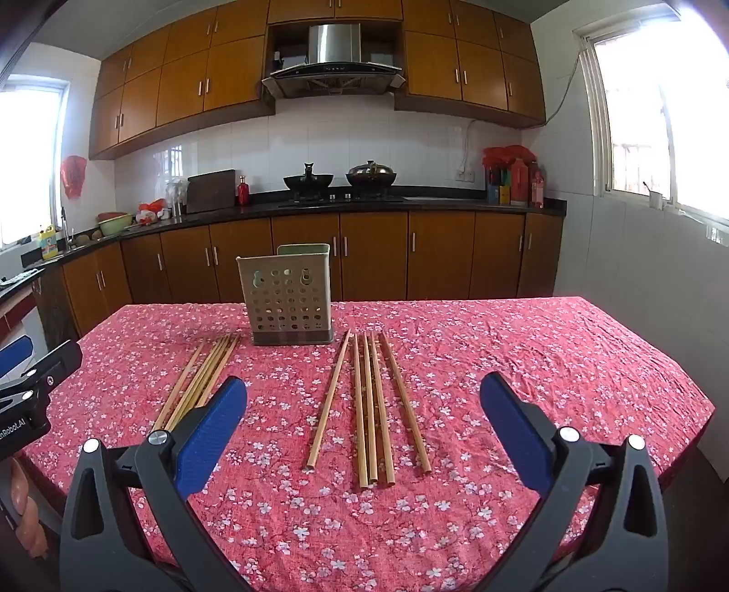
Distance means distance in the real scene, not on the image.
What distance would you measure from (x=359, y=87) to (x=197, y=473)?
2.127m

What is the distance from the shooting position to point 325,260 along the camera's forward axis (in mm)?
378

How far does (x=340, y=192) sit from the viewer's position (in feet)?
5.797

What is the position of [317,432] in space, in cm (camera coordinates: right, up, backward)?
(-4.6, -13.6, -25.6)

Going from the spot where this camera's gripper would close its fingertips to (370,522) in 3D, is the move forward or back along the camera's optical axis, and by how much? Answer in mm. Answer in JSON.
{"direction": "forward", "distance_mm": 40}

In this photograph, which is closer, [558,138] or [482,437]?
[482,437]

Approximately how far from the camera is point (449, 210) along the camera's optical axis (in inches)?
59.49

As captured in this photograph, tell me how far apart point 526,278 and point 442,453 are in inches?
71.90

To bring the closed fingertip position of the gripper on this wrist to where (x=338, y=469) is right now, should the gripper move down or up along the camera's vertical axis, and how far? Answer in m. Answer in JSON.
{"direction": "down", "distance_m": 0.121}

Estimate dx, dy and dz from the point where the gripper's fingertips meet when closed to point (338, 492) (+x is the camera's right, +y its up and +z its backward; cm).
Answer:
(-2.3, -13.0, -6.8)

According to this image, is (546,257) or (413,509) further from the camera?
(546,257)

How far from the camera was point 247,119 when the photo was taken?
168.2cm

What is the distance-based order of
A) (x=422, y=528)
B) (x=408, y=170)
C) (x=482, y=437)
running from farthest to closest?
(x=408, y=170) → (x=482, y=437) → (x=422, y=528)

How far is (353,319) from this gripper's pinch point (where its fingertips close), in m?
0.378

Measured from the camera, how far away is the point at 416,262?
1.611 m

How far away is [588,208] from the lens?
1.318m

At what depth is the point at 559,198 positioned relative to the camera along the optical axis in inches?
62.53

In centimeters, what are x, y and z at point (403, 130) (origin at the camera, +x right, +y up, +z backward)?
(29.8, 123.7, -182.3)

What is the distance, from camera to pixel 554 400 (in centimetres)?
27.4

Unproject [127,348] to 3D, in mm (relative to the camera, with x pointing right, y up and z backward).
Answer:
(-439, -97, -379)

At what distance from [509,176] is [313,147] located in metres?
1.459

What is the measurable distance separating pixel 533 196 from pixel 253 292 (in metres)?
1.954

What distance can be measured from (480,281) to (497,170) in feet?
3.051

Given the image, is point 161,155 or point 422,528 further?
point 161,155

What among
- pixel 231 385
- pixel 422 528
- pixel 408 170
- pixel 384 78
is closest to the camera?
pixel 231 385

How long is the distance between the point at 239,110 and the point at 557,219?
2301 mm

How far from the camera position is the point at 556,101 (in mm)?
1309
